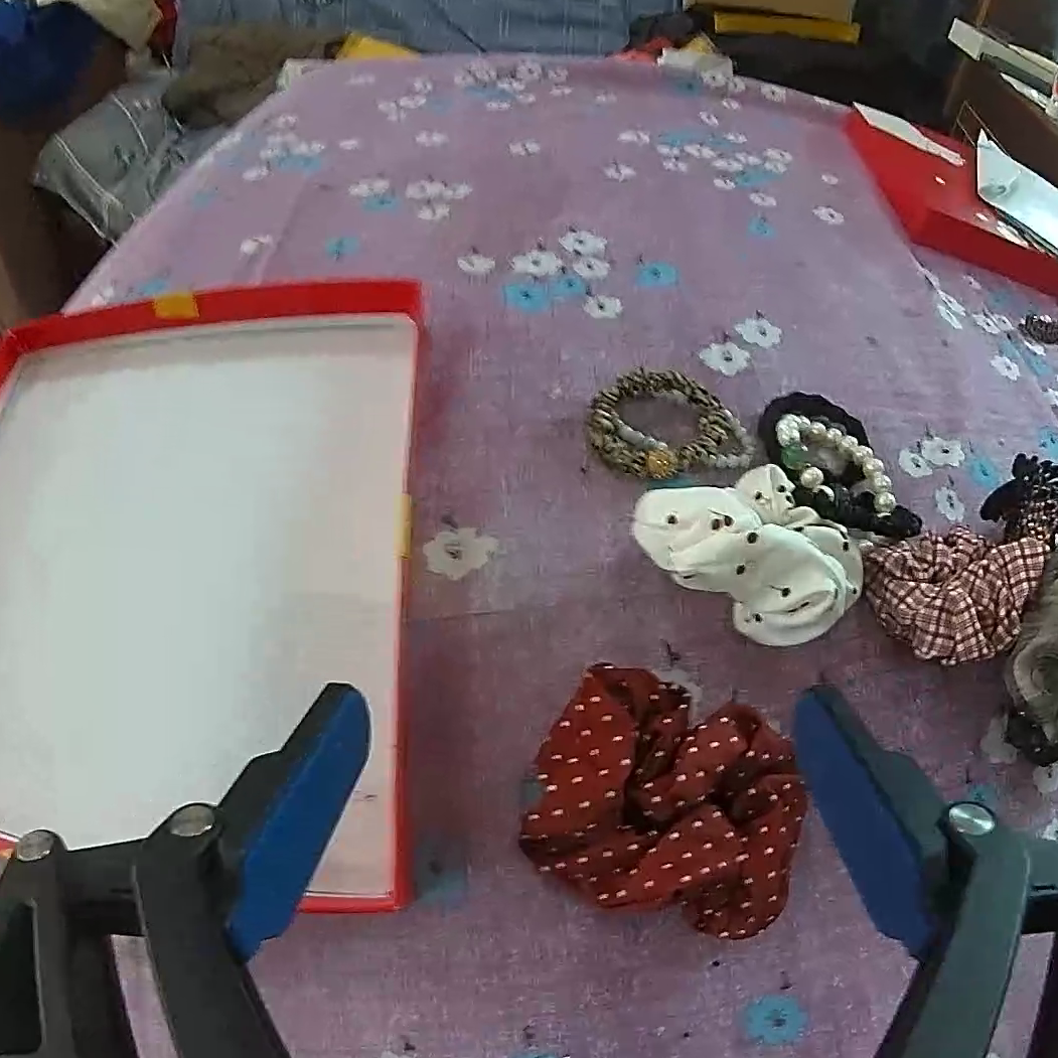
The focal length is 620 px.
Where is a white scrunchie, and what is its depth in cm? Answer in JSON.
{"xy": [785, 566], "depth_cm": 19.0}
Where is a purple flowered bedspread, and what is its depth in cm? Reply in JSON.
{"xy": [589, 220], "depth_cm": 36.3}
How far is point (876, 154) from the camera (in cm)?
46.3
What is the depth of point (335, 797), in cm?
9.0
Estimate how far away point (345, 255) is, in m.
0.326
